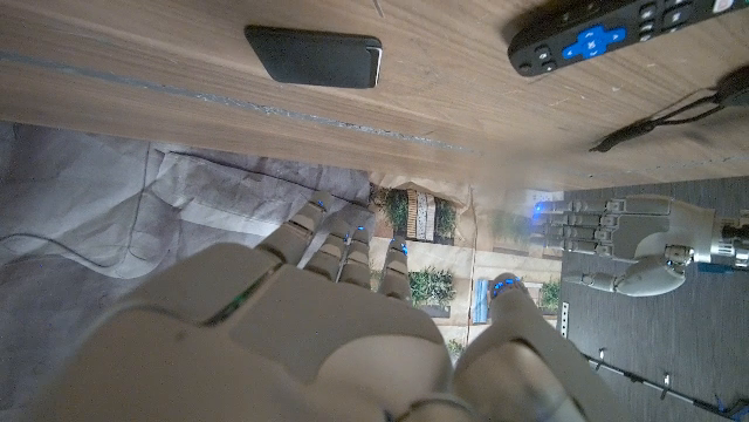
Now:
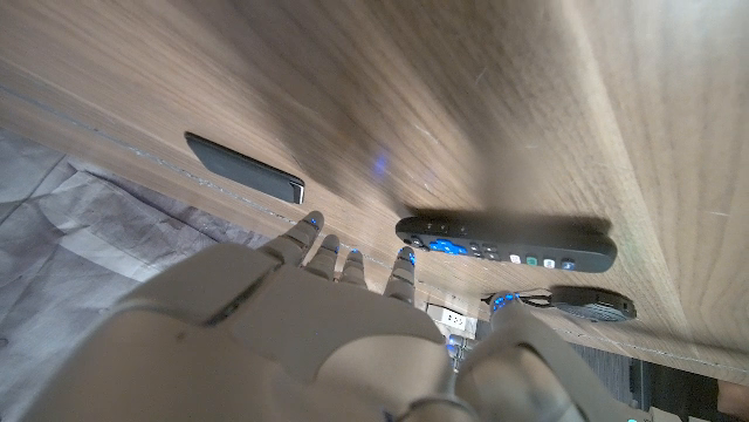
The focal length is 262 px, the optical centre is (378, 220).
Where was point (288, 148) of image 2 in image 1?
out of view
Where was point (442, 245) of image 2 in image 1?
[586, 41]
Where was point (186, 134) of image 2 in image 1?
[247, 29]
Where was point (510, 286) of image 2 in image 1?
[645, 110]
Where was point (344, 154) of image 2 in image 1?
out of view
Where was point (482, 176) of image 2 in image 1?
out of view
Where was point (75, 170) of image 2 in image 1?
[163, 153]
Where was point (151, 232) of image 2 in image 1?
[240, 190]
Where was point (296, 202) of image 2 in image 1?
[371, 84]
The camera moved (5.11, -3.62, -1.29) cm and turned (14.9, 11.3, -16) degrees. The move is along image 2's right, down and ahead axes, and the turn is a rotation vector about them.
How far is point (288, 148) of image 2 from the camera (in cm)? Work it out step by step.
Same point in image 1: out of view, so can't triangulate
Depth: about 17.6 cm
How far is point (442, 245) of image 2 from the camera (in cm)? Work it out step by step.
Same point in image 1: (586, 41)
Lens distortion: small, but non-square pixels can throw off triangulation
Depth: about 19.7 cm
